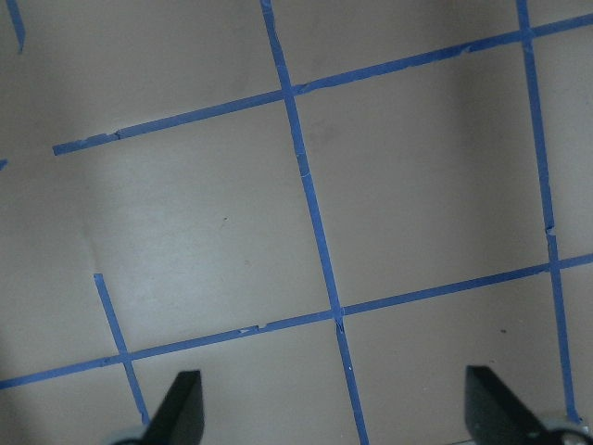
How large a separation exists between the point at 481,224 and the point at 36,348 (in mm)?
512

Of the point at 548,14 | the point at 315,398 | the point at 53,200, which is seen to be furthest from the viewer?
the point at 315,398

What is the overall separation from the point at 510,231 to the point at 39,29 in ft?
1.708

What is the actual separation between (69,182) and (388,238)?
341mm

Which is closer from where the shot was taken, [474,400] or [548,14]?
[474,400]

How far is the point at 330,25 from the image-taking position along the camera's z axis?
419 mm

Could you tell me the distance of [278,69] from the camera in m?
0.427

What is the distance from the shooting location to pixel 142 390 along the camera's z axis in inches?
19.63

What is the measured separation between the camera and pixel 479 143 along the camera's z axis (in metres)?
0.438

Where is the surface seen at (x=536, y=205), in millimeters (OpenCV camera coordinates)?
(248, -18, 450)

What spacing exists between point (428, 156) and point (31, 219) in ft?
1.393

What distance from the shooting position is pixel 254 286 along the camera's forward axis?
1.548 ft

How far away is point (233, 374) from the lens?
493 mm

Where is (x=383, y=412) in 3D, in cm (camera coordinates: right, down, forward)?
(9.8, 22.0, 50.0)

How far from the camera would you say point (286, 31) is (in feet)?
1.378

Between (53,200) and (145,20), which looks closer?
(145,20)

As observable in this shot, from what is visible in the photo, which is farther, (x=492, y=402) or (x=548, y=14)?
(x=548, y=14)

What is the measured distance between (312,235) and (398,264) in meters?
0.098

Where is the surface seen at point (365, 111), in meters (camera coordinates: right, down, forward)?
(0.068, -0.112, 0.434)

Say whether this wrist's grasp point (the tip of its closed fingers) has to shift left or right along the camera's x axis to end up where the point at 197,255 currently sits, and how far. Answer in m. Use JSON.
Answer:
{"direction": "left", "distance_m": 0.120}

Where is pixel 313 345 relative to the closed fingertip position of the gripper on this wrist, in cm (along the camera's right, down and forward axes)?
(0.5, 8.0, 32.4)

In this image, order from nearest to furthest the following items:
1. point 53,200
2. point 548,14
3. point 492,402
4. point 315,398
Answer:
point 492,402 → point 548,14 → point 53,200 → point 315,398

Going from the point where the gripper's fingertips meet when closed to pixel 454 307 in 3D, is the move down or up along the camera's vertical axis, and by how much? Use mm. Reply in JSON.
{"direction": "down", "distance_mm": 35}

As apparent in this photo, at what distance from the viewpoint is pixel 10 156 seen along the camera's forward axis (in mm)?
447

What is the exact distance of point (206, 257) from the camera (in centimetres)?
46.6

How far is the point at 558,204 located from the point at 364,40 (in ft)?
0.860

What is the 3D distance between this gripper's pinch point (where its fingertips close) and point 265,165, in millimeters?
312
